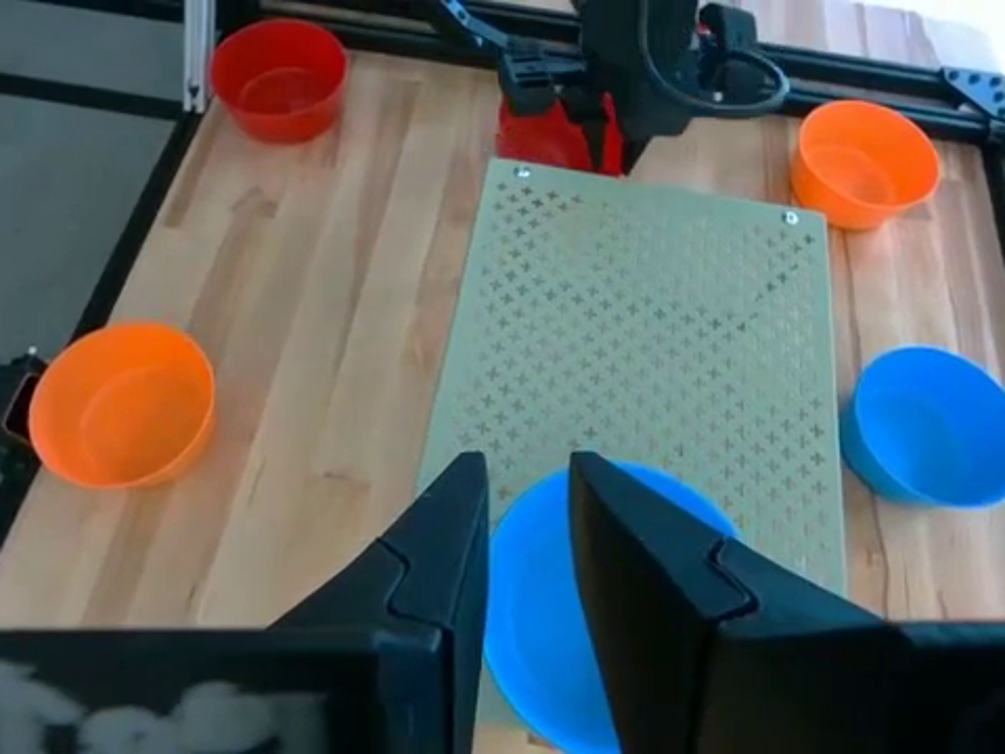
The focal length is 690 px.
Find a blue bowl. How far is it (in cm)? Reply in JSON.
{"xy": [539, 646], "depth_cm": 27.0}
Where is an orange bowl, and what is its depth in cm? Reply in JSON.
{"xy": [126, 390], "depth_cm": 49.6}
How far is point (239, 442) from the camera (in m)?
0.49
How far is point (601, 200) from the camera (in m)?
0.43
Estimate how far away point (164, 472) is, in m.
0.44
